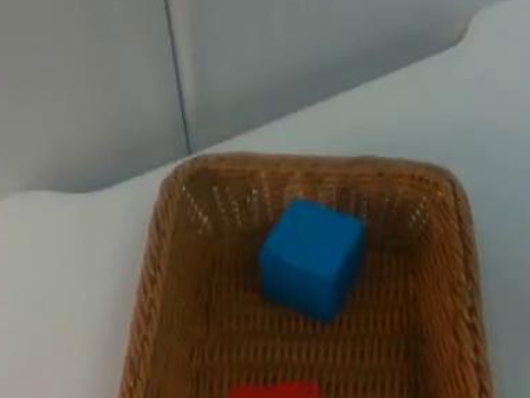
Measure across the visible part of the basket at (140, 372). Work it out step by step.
Physical size: about 19.4 cm
Opposite edges: (125, 366), (487, 366)
Size in the image = 487 - 125 = 362 px
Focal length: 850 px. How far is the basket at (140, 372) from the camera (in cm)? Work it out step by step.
Distance from the camera = focal length * physical size / size in the image = 850 * 19.4 / 362 = 45.6 cm
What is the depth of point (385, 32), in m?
0.720
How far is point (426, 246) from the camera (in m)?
0.555
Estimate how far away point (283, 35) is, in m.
0.658
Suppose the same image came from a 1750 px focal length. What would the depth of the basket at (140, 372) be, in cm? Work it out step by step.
Distance from the camera = focal length * physical size / size in the image = 1750 * 19.4 / 362 = 93.8 cm
